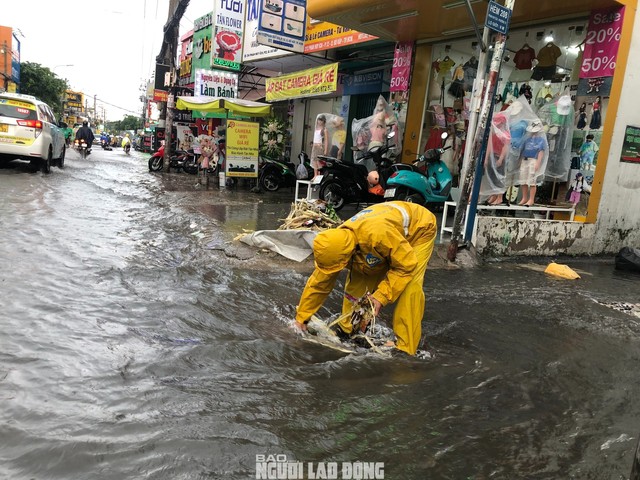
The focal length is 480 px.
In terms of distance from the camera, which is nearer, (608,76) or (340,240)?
(340,240)

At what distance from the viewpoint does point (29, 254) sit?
16.4 feet

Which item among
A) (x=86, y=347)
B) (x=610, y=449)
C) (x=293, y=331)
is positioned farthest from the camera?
(x=293, y=331)

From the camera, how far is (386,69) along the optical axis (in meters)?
12.1

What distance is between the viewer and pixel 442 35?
9.62 m

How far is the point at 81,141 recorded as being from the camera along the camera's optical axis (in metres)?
21.0

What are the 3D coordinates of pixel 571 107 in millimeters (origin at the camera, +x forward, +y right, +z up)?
(7469, 3889, 2049)

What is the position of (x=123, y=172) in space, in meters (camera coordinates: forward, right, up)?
(15.95, -6.49, 2.23)

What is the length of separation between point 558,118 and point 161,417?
7421 millimetres

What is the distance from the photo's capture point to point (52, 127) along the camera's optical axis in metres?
11.8

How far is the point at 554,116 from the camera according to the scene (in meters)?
7.64

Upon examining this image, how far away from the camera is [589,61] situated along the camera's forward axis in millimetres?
7426

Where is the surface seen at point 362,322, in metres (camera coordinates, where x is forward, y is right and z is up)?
(3.77, 0.33, -0.64)

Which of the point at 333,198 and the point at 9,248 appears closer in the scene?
the point at 9,248

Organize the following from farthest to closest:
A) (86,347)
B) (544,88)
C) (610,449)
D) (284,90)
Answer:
(284,90) > (544,88) > (86,347) > (610,449)

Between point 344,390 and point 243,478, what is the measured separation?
3.26 ft

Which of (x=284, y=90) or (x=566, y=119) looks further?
(x=284, y=90)

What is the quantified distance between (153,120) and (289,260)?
49612 mm

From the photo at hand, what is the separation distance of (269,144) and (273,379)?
11.7 m

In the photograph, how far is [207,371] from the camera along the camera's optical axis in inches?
118

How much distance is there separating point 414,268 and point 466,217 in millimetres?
3762

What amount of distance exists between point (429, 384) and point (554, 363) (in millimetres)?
1160

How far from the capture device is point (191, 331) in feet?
11.8
